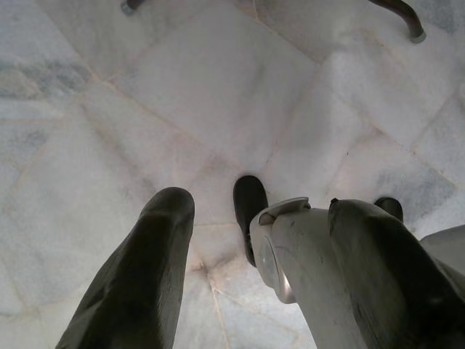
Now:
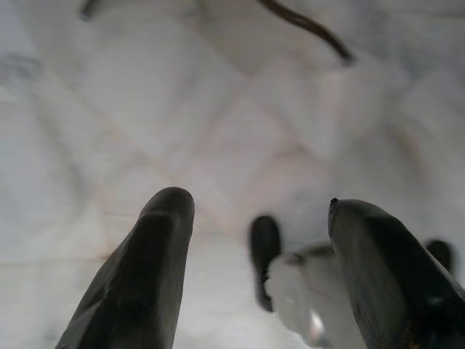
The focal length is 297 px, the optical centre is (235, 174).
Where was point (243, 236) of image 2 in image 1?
hidden
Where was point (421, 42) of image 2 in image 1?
out of view
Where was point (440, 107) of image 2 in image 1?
out of view
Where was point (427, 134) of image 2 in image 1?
out of view
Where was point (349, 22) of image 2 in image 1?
out of view
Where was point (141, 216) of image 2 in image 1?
on the gripper
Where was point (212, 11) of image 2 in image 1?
out of view
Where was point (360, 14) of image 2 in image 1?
out of view
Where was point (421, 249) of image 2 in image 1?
on the gripper
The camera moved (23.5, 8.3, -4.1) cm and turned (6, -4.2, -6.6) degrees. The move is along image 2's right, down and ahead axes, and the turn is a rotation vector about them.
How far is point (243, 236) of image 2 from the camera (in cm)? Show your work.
Same point in image 1: hidden, so can't triangulate
Depth by eye ≈ 64.1 cm
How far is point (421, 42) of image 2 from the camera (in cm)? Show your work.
Same point in image 1: out of view, so can't triangulate
Depth by eye ≈ 76.7 cm
